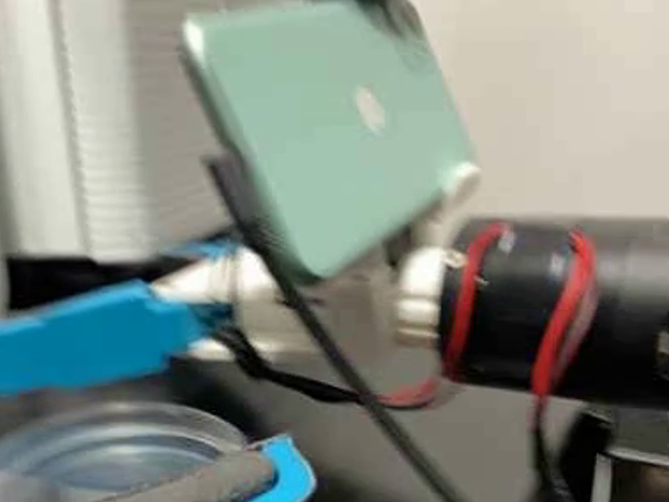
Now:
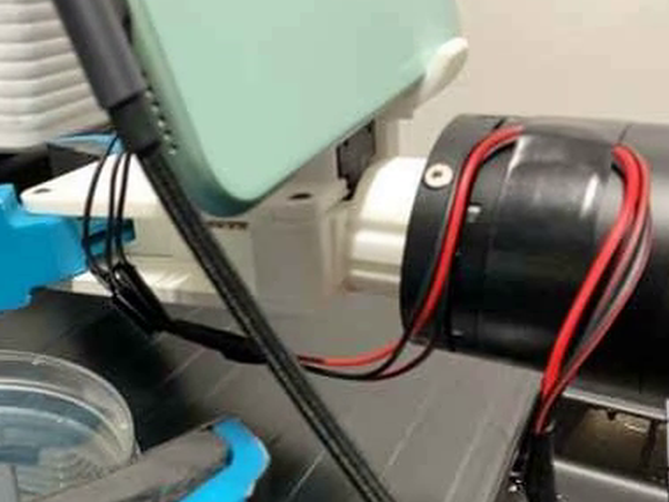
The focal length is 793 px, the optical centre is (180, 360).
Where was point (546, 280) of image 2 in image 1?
[529, 326]
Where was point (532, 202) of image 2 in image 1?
[517, 273]
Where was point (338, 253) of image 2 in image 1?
[389, 316]
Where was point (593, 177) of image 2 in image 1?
[555, 254]
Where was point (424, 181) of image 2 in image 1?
[448, 264]
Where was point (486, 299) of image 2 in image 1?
[495, 342]
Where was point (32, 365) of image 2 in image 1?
[166, 413]
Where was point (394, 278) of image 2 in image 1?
[431, 334]
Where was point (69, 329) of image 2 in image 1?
[184, 395]
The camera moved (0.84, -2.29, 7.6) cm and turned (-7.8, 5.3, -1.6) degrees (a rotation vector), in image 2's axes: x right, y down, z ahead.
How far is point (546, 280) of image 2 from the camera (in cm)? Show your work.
In image 1: (529, 326)
Lens distortion: small
Without the rotation = (529, 326) rotated by (7.8, -5.3, 1.6) degrees = (451, 228)
Shift in x = 451 - 546 = -95 px
Pixels from centre = 451 - 180 = 271 px
Depth = (focal length * move right - pixels from centre * move ahead) / shift = (793 * 0.84 - 271 * 7.6) / (-95) = (666.12 - 2059.6) / (-95) = -1393.48 / (-95) = 14.7 cm
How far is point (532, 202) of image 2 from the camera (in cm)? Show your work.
In image 1: (517, 273)
Lens distortion: small
Without the rotation = (517, 273) rotated by (7.8, -5.3, 1.6) degrees = (444, 175)
Shift in x = 444 - 532 = -88 px
Pixels from centre = 444 - 180 = 264 px
Depth = (focal length * move right - pixels from centre * move ahead) / shift = (793 * 0.84 - 264 * 7.6) / (-88) = (666.12 - 2006.4) / (-88) = -1340.28 / (-88) = 15.2 cm
